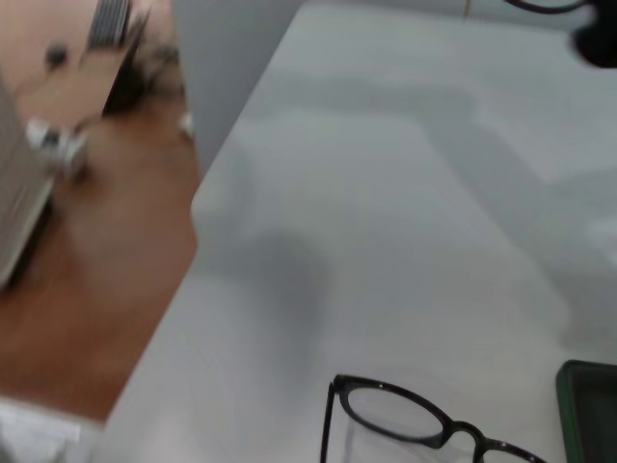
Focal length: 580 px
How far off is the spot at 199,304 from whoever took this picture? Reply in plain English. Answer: The depth of the spot at 199,304 is 14.8 inches.
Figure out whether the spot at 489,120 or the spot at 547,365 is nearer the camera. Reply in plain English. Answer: Of the spot at 547,365 and the spot at 489,120, the one in front from the camera's view is the spot at 547,365.
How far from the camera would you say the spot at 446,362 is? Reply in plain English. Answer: Seen from the camera, the spot at 446,362 lies at a depth of 14.2 inches.
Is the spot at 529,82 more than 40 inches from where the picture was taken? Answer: No
